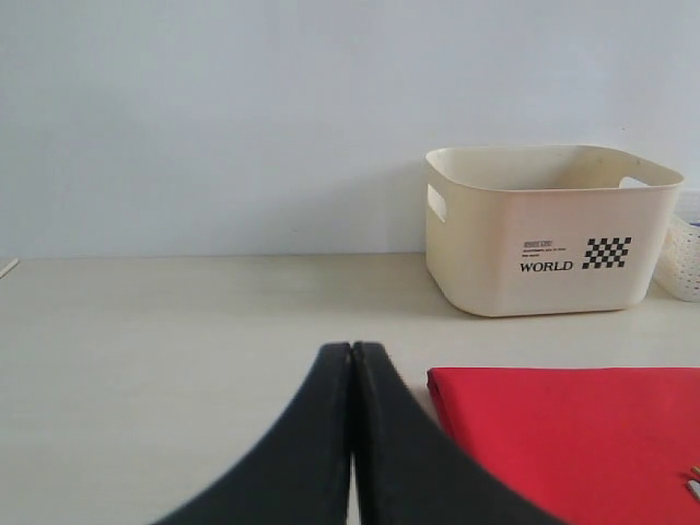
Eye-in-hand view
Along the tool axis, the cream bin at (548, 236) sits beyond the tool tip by 39.0 cm.
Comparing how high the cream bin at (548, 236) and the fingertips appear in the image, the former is higher.
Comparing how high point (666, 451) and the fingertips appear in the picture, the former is lower.
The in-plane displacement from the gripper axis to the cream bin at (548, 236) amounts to 19.3 cm to the right and 11.1 cm down.
